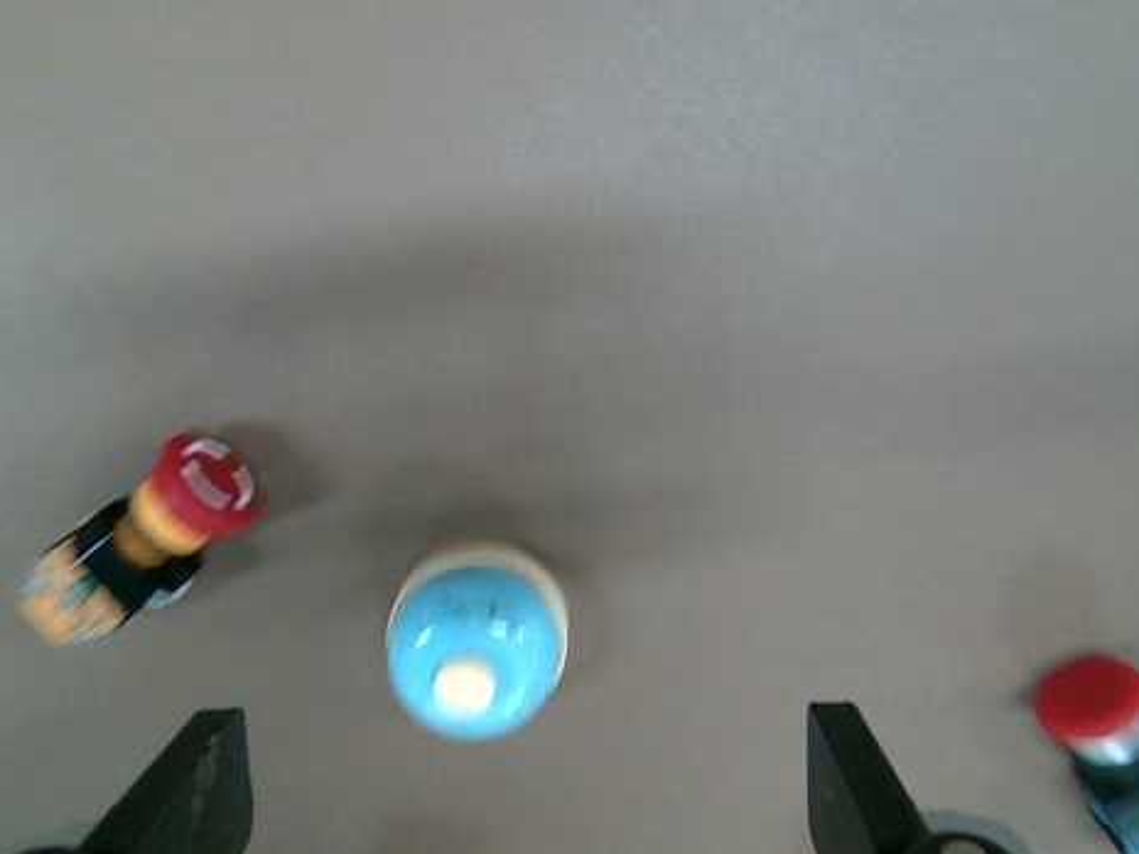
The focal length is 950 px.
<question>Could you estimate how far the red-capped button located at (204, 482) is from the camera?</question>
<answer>around 31.0 centimeters</answer>
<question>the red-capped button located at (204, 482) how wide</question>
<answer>around 3.8 centimeters</answer>
